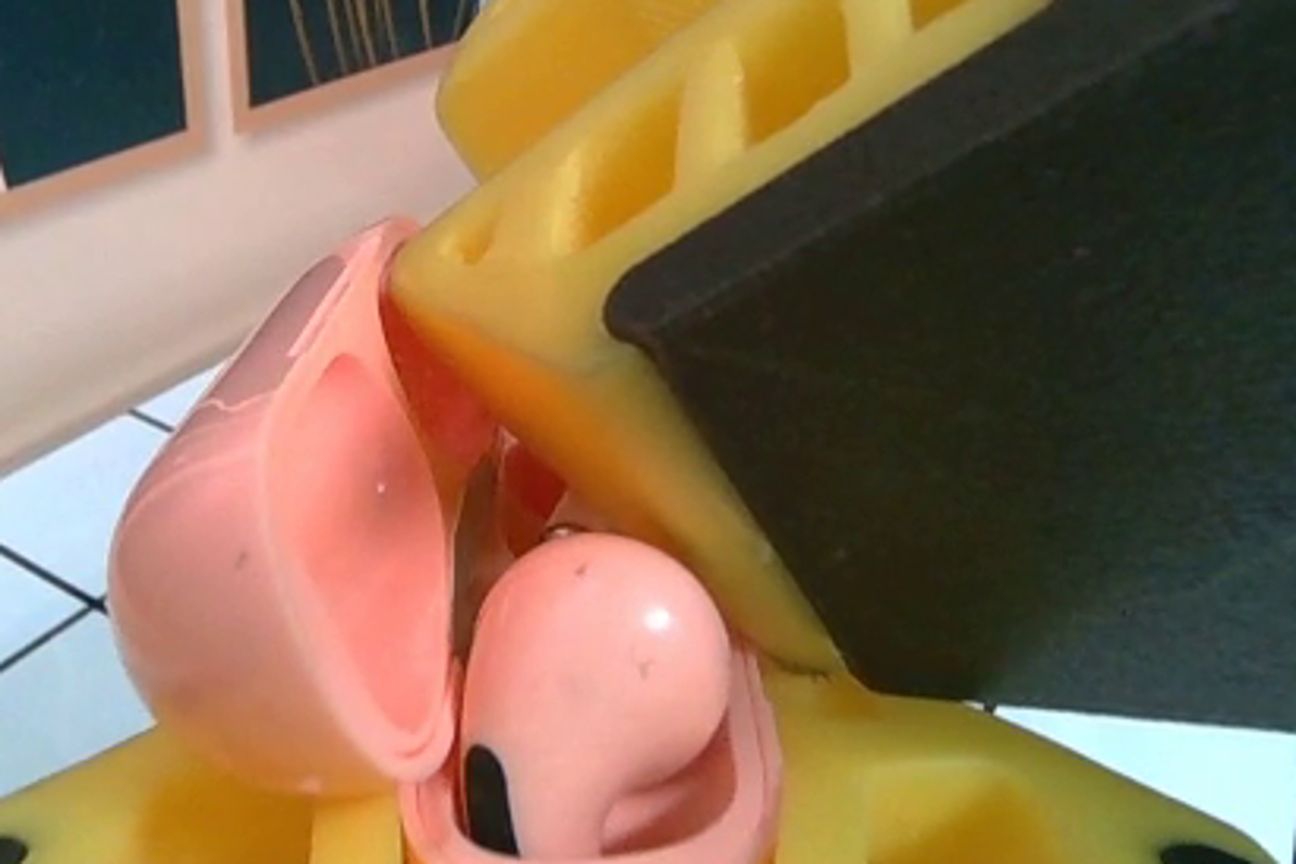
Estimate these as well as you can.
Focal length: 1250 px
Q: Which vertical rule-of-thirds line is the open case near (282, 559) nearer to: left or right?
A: Left.
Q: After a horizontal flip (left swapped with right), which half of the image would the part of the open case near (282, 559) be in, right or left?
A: Right.
